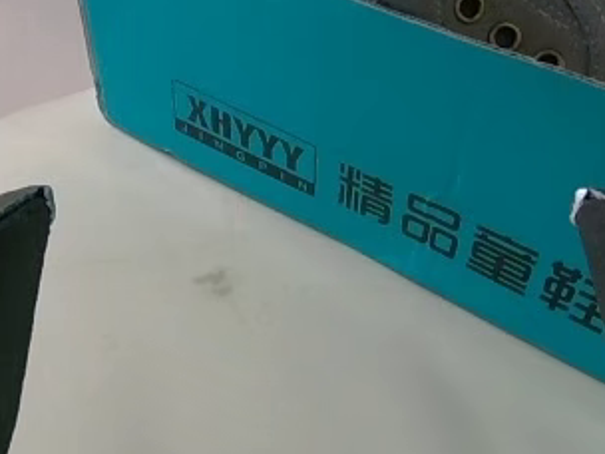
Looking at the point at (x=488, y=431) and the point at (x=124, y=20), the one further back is the point at (x=124, y=20).
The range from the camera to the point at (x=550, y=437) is 20 cm.
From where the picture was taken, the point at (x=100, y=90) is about 26 cm away.
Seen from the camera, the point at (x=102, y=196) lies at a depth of 25 cm.
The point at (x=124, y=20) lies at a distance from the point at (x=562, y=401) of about 16 cm.
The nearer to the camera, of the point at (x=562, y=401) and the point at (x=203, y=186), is the point at (x=562, y=401).
